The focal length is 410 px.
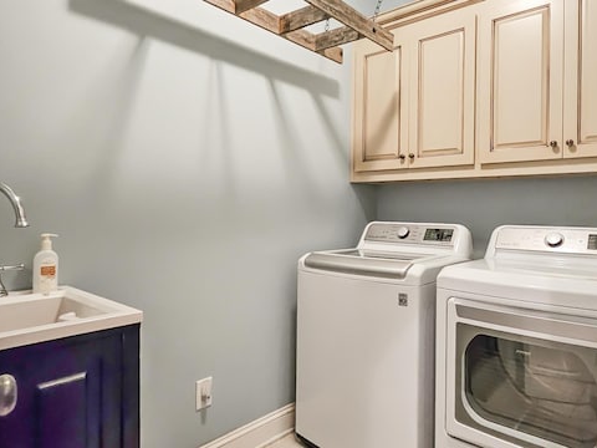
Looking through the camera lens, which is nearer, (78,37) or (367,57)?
(78,37)

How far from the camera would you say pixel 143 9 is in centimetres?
161

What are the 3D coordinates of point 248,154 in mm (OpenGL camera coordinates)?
(-232, 324, -1958)

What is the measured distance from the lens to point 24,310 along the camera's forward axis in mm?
1270

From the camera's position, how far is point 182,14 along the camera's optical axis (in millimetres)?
1708

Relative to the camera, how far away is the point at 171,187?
1.71m

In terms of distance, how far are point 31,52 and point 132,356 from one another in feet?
3.30

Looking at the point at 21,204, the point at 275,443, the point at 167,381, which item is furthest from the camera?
the point at 275,443

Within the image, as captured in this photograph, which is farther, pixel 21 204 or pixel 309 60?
pixel 309 60

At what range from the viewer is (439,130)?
2.06m

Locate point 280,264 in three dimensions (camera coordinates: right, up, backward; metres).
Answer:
(-0.09, -0.21, -2.13)

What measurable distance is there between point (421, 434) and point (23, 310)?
1430mm

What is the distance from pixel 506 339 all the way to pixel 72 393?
1318 mm

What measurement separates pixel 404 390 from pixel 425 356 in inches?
6.2

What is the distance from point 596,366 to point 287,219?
4.72 ft

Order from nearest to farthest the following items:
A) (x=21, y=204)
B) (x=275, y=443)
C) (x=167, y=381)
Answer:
1. (x=21, y=204)
2. (x=167, y=381)
3. (x=275, y=443)

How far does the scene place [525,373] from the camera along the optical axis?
1386 mm

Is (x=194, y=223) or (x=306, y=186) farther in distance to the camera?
(x=306, y=186)

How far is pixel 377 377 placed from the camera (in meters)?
1.69

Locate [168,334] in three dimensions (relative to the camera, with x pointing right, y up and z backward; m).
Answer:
(-0.52, -0.45, -1.72)

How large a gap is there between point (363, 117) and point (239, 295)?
125cm

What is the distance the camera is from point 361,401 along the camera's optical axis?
1751 mm

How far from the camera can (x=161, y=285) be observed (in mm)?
1693
